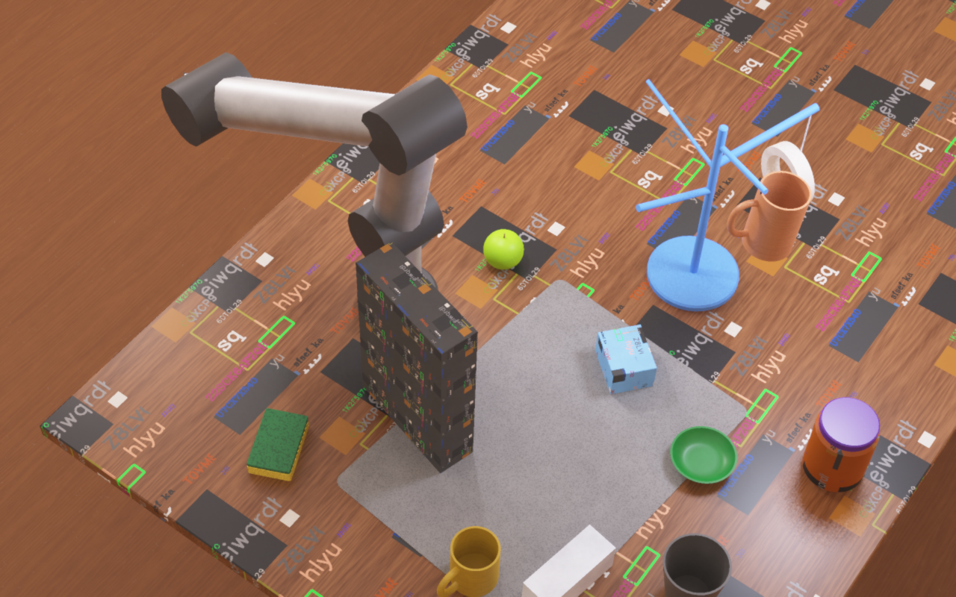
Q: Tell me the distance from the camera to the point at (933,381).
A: Around 2.42 m.
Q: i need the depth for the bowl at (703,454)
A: Around 2.33 m.
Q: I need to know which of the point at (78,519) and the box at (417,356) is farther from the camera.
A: The point at (78,519).
